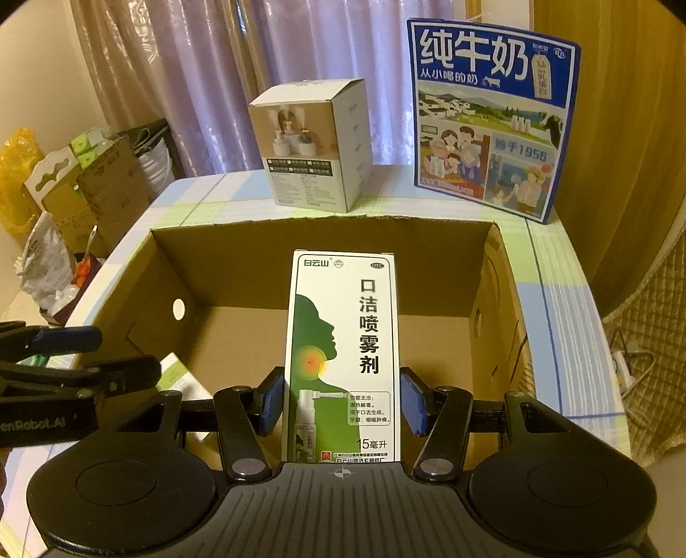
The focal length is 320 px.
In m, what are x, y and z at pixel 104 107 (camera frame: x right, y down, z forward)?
(-1.226, -0.963, 1.097)

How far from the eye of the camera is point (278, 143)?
39.1 centimetres

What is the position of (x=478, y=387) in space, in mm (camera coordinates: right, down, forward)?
(111, 76, 239)

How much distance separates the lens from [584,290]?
0.305 metres

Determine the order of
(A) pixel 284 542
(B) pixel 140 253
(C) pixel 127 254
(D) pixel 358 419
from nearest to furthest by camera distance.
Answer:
(A) pixel 284 542, (D) pixel 358 419, (B) pixel 140 253, (C) pixel 127 254

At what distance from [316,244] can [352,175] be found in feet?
0.690

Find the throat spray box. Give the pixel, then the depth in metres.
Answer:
(343, 356), 0.125 metres

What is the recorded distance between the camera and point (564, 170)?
452 millimetres

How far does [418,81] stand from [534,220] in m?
0.246

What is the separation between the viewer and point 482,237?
0.741 ft

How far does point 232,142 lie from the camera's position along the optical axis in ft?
3.954

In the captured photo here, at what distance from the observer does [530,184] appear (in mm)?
355

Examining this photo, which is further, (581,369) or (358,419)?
(581,369)

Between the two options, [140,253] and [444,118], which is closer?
[140,253]

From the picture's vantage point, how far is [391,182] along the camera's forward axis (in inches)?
18.95

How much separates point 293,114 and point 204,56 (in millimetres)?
981

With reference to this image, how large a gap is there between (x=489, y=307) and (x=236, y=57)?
3.882 feet

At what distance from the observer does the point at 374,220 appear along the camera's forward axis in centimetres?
23.5
